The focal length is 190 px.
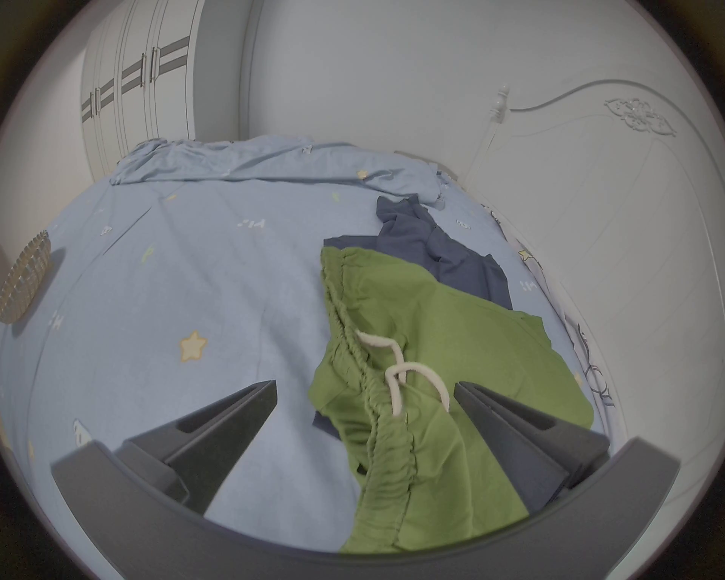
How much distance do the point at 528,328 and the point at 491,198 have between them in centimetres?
68.8

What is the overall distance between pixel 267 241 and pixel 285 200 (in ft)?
0.525

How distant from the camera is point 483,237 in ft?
1.628

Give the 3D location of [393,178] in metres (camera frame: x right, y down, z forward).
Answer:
(0.093, -0.333, 0.531)

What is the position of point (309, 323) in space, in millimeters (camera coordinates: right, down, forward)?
(-61, 38, 218)

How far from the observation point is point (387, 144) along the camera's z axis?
1.190m

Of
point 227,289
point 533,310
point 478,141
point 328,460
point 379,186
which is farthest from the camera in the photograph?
point 478,141

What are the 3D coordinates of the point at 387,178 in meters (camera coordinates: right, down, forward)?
(0.073, -0.328, 0.528)

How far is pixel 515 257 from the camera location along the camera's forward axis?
0.470 m

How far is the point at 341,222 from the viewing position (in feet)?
1.235

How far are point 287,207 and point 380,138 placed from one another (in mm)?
1220

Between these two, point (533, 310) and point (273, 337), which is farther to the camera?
point (533, 310)

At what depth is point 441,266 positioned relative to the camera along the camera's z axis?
320 millimetres

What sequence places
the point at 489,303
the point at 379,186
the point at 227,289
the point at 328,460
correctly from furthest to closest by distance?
the point at 379,186
the point at 489,303
the point at 227,289
the point at 328,460

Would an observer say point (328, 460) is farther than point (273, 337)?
No

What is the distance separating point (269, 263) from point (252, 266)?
0.025 meters

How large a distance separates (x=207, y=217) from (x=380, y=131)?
1.328m

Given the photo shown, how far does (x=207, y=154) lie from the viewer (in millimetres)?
436

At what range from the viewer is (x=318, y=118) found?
1.064 meters

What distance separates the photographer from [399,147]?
3.942ft

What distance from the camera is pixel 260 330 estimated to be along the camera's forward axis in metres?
0.197

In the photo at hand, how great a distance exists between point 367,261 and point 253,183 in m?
0.417
